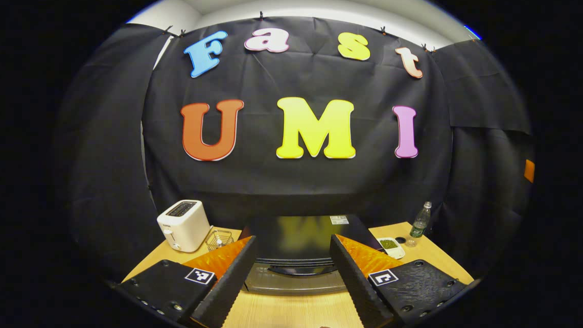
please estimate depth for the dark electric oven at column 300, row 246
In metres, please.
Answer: 0.289
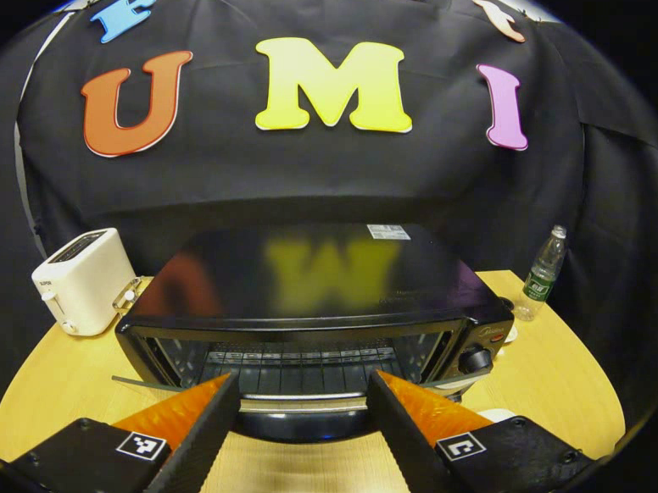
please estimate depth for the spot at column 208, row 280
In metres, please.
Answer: 0.207
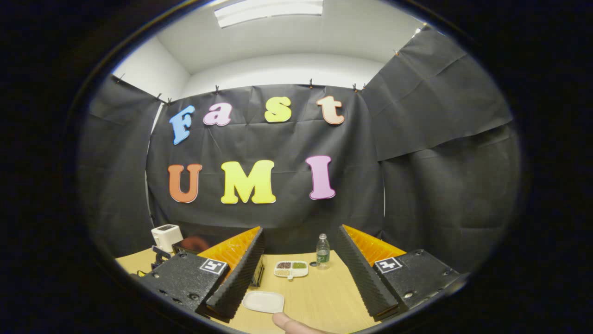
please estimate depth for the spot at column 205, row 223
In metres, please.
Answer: 0.789
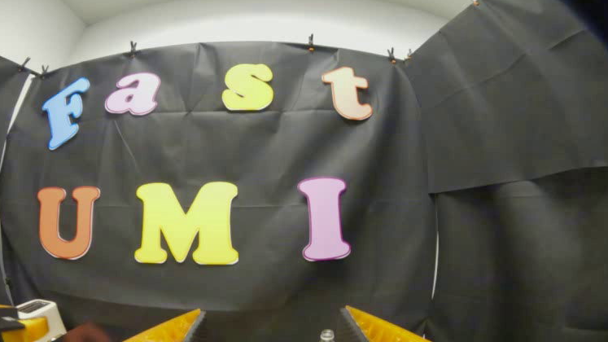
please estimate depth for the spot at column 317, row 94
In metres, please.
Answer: 1.062
